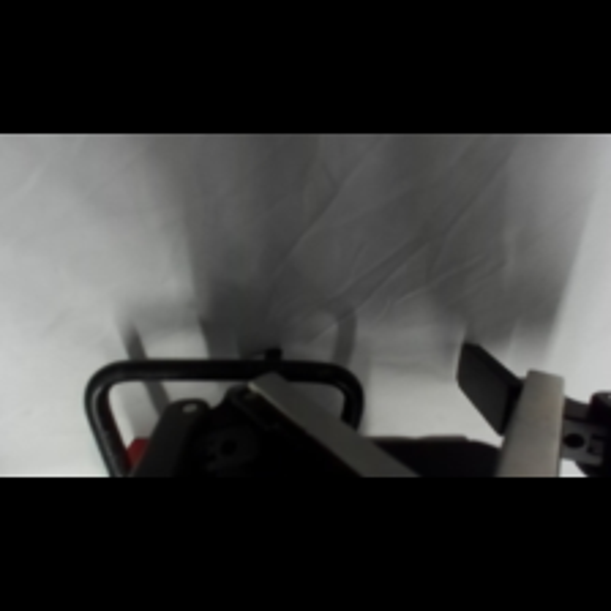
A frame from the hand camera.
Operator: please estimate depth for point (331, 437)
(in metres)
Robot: around 0.080 m
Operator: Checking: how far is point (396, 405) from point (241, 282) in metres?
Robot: around 0.096 m
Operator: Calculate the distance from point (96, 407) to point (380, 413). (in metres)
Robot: around 0.124 m
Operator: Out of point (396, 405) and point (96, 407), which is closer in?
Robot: point (96, 407)
